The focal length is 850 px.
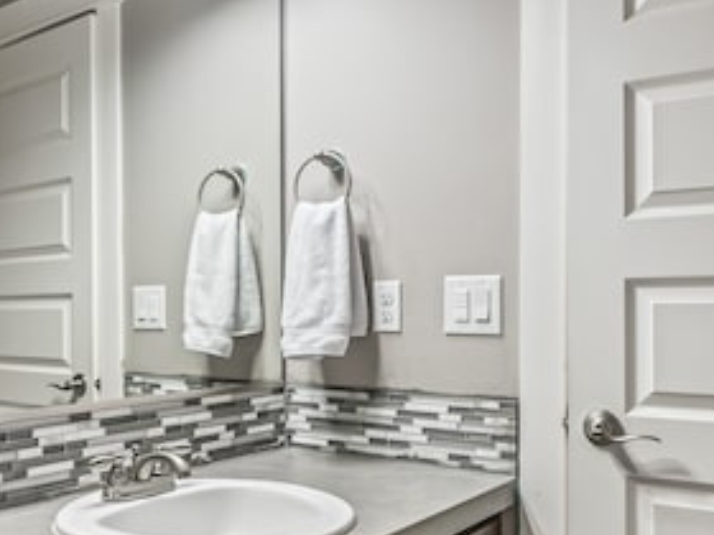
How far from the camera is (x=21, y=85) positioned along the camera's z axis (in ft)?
4.78

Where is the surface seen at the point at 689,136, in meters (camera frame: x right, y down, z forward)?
(0.56, -0.22, 1.55)

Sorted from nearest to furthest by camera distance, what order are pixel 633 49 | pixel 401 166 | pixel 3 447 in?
1. pixel 3 447
2. pixel 633 49
3. pixel 401 166

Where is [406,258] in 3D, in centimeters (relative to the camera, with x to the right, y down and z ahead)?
(10, -2, 188)

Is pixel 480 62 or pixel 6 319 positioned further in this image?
pixel 480 62

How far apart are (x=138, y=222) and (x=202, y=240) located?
0.18 metres

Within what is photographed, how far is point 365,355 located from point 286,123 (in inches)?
23.3

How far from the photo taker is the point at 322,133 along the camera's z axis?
6.56ft

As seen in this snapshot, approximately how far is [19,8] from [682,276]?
1.26 metres

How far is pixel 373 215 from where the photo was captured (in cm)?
192

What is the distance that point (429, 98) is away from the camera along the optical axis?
1859 mm

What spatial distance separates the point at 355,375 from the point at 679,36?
0.94 meters

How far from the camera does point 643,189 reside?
5.23ft

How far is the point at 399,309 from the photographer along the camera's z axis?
6.19ft

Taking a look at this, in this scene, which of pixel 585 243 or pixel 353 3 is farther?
pixel 353 3

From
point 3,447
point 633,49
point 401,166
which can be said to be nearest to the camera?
point 3,447

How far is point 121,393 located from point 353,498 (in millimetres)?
507

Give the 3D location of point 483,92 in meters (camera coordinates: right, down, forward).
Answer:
(0.25, -0.36, 1.80)

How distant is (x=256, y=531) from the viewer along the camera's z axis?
1523mm

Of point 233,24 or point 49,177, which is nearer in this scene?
point 49,177

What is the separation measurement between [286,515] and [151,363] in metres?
0.46

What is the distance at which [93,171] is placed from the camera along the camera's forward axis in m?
1.62

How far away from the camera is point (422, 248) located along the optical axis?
1.86 m
